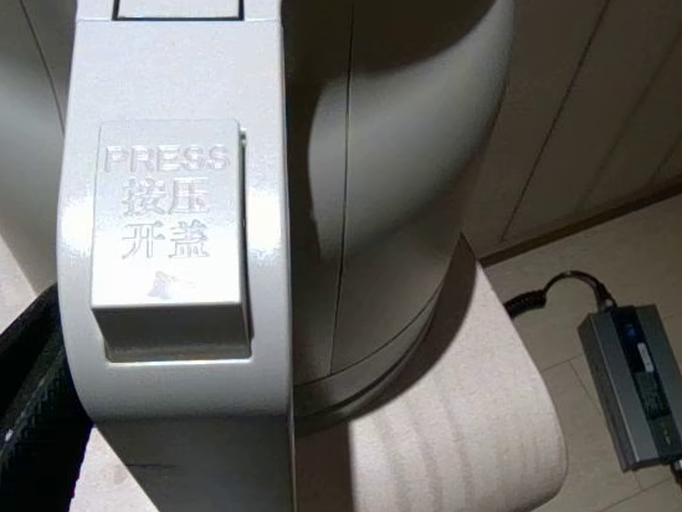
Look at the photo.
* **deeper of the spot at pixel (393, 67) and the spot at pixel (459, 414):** The spot at pixel (459, 414)
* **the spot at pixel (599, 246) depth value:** 47.8 inches
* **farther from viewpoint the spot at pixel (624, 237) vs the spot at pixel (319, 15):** The spot at pixel (624, 237)
